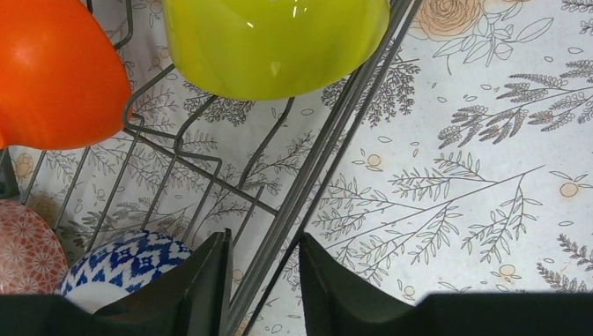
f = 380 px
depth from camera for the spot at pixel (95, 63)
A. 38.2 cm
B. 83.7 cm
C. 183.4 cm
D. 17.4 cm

D. 17.4 cm

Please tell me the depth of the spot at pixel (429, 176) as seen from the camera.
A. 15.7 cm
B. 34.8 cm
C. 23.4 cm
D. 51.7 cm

C. 23.4 cm

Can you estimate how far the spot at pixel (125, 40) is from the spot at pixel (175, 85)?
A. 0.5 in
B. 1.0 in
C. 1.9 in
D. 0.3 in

C. 1.9 in

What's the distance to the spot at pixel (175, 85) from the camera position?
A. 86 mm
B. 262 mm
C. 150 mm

B. 262 mm

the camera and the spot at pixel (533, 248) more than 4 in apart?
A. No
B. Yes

B. Yes

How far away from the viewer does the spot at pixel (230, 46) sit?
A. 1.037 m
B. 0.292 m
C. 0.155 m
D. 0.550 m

C. 0.155 m

